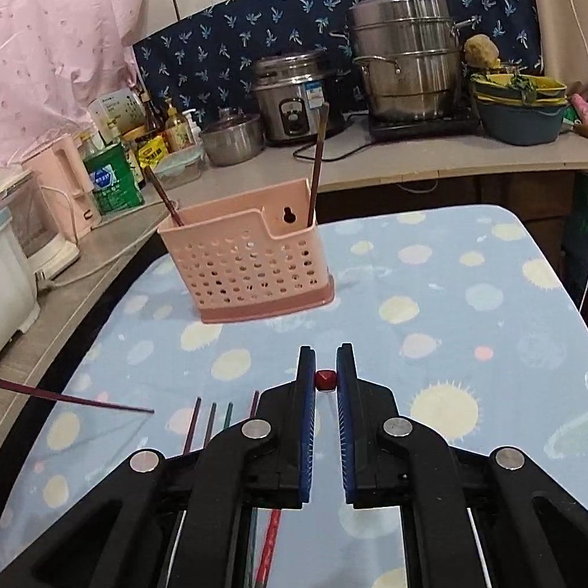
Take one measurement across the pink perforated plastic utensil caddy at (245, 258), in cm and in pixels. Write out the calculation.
Actual size ≈ 15.9 cm
Edges: (230, 197), (261, 318)
Size in the image = sqrt((261 - 230)^2 + (318 - 197)^2) = 125 px
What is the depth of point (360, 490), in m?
0.064
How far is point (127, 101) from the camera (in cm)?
108.8
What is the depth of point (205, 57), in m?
1.087
